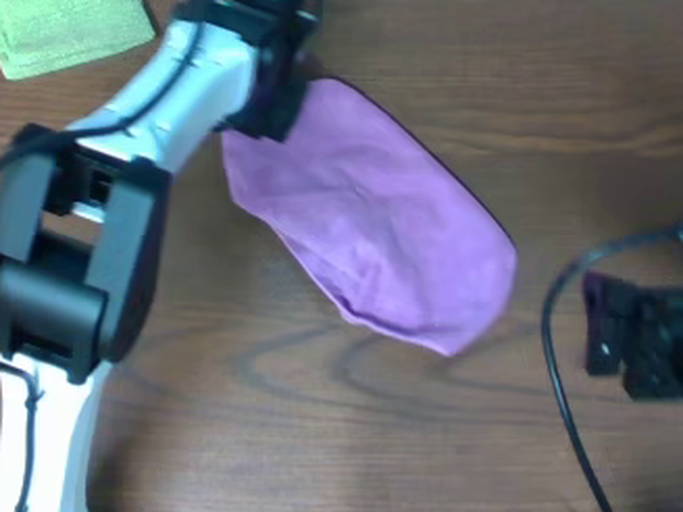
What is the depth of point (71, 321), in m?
0.545
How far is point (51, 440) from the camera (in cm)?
60.1
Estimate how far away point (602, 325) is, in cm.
58.1
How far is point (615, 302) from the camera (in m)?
0.576
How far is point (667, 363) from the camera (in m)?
0.573
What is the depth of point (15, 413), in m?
0.598
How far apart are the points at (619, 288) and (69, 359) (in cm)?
33.0
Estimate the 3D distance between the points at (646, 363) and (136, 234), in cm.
31.1
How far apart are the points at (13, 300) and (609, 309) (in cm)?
35.3
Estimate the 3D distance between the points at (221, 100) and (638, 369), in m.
0.325
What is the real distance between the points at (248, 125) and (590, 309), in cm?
37.5
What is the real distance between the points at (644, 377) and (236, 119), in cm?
45.0
